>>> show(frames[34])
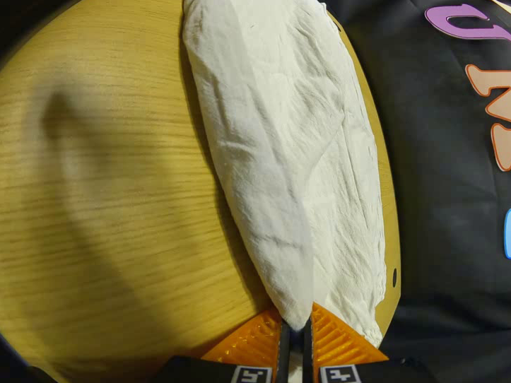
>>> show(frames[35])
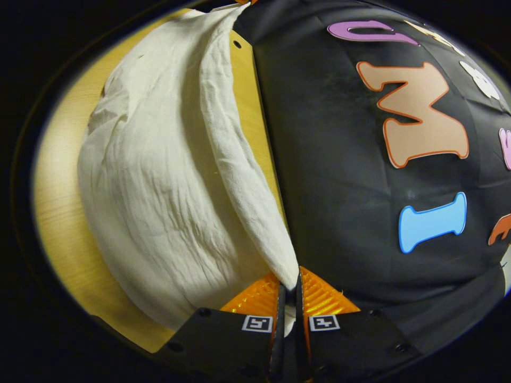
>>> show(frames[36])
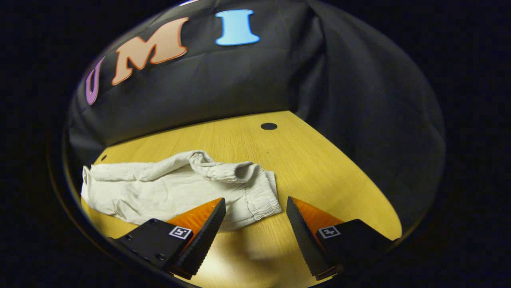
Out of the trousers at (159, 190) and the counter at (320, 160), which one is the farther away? The counter
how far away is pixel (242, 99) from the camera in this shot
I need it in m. Around 0.490 m
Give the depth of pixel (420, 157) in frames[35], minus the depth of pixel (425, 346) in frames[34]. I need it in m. -0.135 m
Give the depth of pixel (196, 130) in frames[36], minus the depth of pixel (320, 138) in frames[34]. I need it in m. 0.265 m
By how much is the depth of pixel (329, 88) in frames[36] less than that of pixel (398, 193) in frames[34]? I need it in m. 0.108 m
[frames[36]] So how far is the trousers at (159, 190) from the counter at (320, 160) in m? Around 0.318 m
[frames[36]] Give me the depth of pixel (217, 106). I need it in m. Around 0.484 m
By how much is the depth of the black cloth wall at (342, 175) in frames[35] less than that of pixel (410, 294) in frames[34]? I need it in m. 0.137 m
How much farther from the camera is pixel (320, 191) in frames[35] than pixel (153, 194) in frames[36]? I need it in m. 0.308 m
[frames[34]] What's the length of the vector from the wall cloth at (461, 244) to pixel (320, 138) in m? Around 0.649 m
